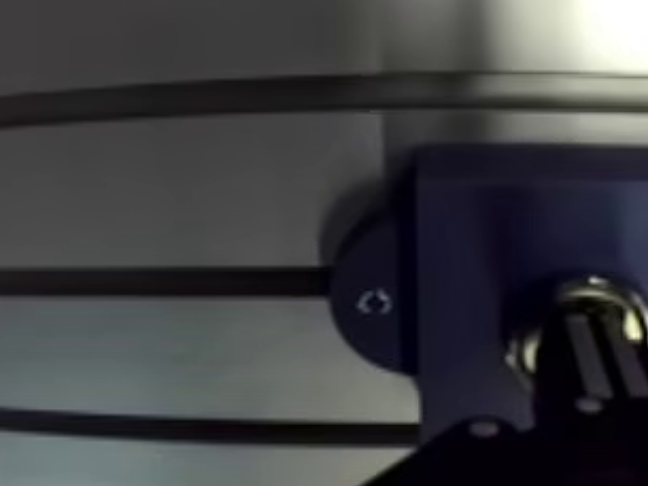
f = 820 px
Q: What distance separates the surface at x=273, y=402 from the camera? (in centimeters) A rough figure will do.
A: 23
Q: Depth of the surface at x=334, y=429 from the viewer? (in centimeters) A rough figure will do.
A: 24
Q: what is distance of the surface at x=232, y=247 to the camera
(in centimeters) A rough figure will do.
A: 21
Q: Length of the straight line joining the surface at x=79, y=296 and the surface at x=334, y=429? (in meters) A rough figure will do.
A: 0.08
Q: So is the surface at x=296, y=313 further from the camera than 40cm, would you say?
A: No.
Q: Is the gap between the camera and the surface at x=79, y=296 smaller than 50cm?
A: Yes.
